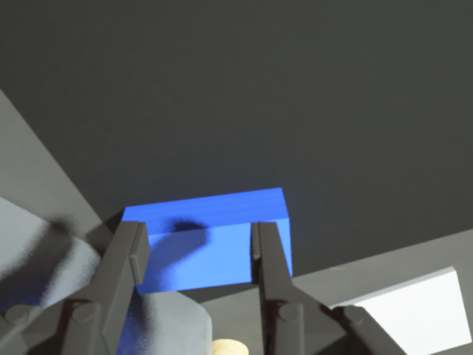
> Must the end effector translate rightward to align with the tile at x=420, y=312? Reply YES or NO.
YES
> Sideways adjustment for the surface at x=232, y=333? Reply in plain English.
Something like 1.0 cm to the right.
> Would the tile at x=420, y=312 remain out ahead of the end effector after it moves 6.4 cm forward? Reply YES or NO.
NO
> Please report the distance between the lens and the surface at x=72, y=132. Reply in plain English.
14.1 cm from the camera.
